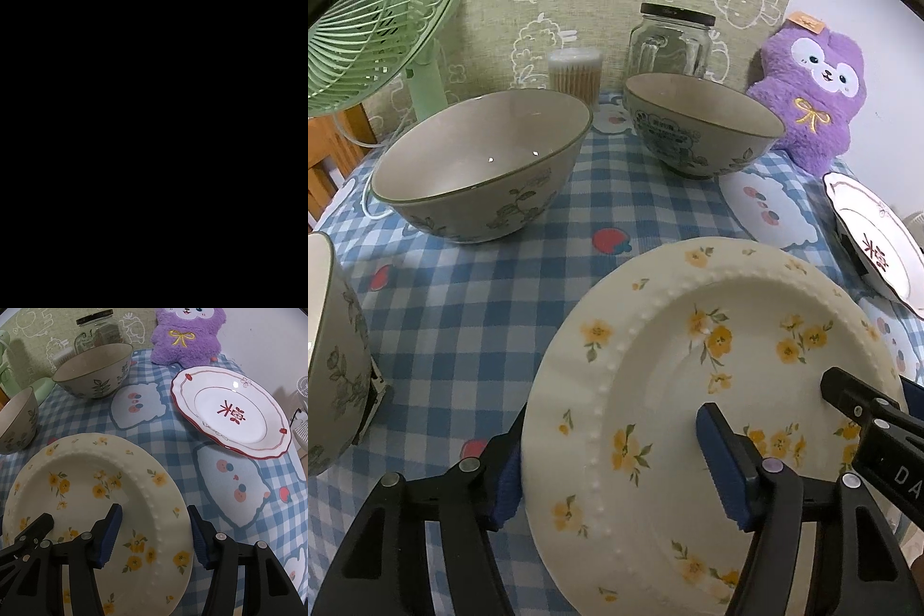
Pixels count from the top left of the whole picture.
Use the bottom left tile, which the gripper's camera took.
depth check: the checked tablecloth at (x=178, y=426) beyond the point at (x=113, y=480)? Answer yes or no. Yes
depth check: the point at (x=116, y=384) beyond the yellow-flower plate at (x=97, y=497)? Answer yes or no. Yes
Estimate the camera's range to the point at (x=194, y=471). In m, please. It's 0.145 m away.
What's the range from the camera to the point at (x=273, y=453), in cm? Around 11.5 cm.
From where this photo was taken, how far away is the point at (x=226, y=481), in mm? I'd estimate 138 mm.
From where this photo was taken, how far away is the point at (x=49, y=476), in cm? Its depth is about 12.6 cm.
